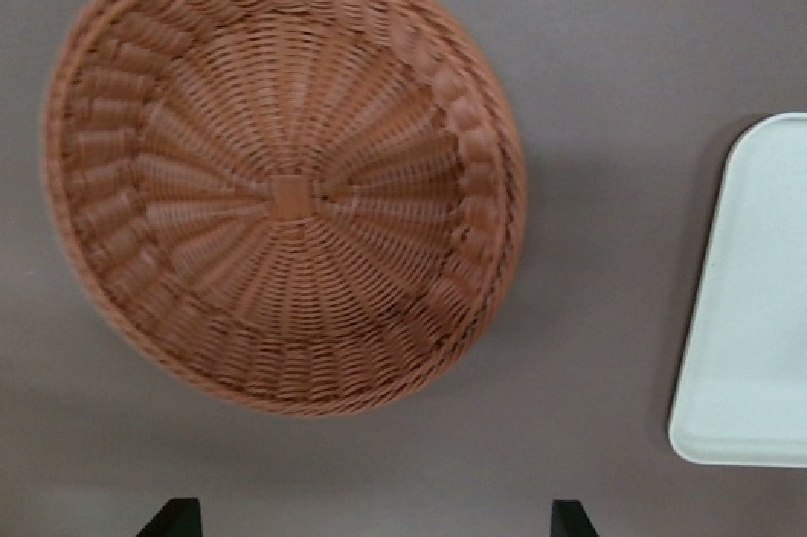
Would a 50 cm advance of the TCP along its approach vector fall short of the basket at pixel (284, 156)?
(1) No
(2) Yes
1
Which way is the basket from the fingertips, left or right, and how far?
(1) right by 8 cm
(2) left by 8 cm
2
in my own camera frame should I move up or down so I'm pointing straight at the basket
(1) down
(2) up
2
